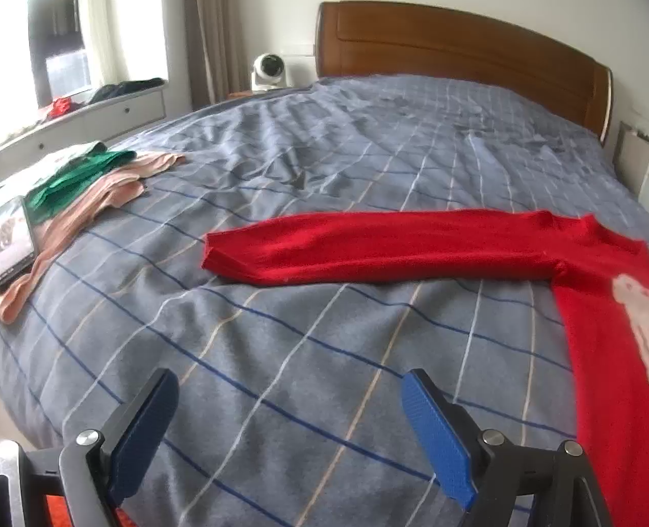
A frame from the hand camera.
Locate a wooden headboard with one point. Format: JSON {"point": [460, 47]}
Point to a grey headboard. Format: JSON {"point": null}
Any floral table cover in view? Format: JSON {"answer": false}
